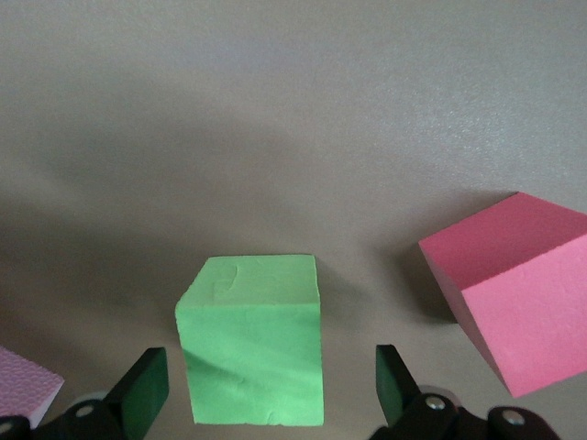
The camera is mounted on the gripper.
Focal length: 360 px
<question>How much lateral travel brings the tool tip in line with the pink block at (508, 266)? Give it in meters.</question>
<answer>About 0.095 m right.</answer>
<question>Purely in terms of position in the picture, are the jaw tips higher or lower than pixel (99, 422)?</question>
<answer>The jaw tips are higher in the picture.</answer>
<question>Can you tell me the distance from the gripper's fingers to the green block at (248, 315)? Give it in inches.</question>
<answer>Around 1.3 in, I'd say.</answer>
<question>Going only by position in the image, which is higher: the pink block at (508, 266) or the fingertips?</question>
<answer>The pink block at (508, 266) is higher in the image.</answer>
